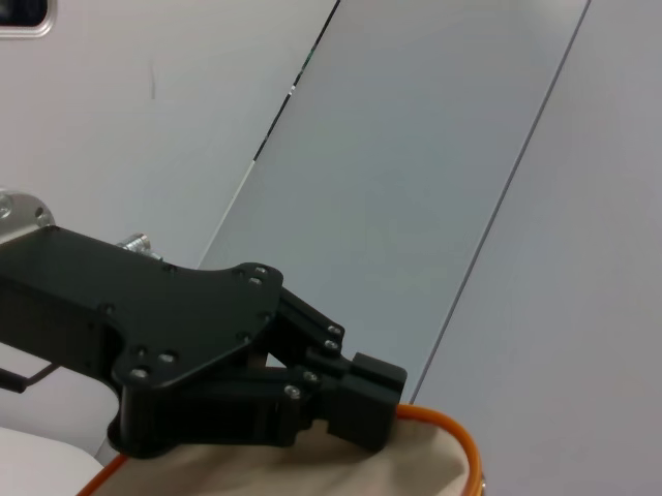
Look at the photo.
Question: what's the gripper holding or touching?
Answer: a beige item with orange edging

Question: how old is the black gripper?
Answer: i can't tell its age from a photo.

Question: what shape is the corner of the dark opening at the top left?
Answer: it's rounded.

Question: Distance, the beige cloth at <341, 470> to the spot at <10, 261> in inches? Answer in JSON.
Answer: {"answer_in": 5}

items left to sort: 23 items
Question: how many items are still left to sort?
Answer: 23 items

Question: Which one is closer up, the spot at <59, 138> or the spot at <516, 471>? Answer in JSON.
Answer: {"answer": "spot at <516, 471>"}

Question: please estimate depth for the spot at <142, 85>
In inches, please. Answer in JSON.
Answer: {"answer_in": 31}

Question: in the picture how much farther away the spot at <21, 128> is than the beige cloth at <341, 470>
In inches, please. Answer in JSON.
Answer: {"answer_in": 20}

